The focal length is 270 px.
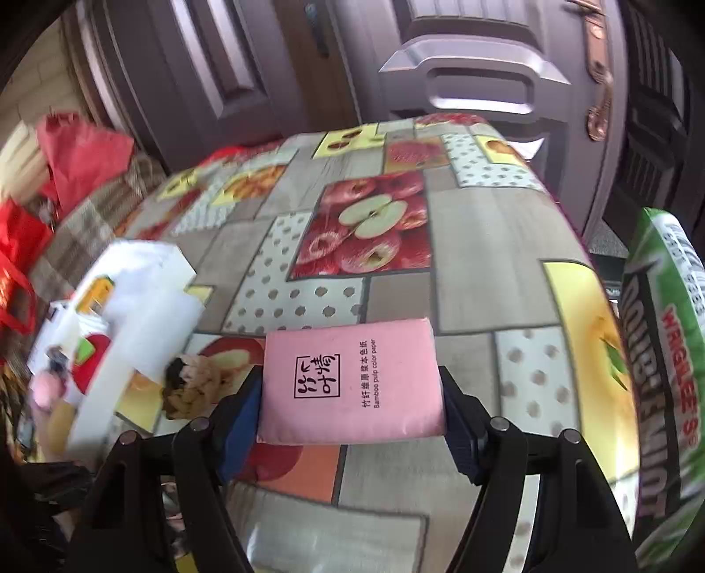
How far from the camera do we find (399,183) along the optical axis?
10.96 inches

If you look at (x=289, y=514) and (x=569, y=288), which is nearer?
(x=289, y=514)

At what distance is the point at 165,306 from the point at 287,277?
12.1 centimetres

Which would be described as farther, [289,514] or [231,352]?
[231,352]

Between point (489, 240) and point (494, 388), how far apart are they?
0.12m

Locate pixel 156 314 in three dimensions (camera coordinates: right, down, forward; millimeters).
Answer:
(-177, 15, 203)

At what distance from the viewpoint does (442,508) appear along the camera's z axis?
0.329ft

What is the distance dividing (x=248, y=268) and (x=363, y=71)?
2.045 ft

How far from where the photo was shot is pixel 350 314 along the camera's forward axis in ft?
0.62

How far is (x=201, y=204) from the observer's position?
1.282ft

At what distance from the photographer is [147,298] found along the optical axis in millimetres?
208

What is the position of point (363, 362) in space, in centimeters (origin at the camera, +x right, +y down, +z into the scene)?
(0.5, 2.5, 10.3)

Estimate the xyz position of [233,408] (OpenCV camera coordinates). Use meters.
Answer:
(-0.040, 0.038, 0.083)

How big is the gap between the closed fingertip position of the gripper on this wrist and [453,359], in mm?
63

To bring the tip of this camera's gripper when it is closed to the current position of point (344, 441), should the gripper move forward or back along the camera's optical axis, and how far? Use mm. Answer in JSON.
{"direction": "back", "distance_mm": 39}

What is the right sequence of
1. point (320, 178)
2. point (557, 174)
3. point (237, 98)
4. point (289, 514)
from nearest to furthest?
point (289, 514) → point (320, 178) → point (557, 174) → point (237, 98)

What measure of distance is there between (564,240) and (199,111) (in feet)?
3.37

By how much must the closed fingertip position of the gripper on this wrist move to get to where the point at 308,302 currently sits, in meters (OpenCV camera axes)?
(-0.032, -0.034, 0.077)

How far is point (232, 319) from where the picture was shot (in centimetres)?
21.6

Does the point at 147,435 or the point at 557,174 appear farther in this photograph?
the point at 557,174

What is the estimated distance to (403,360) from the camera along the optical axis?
10.2cm

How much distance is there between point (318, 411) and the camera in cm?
9.6

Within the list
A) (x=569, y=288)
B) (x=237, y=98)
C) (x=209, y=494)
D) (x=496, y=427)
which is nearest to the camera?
(x=209, y=494)

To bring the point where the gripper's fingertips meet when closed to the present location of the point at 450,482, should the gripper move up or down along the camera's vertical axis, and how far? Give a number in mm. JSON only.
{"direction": "down", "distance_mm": 57}

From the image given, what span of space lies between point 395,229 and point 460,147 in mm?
184

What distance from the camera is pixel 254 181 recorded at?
38.7 cm

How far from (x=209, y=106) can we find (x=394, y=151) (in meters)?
0.75
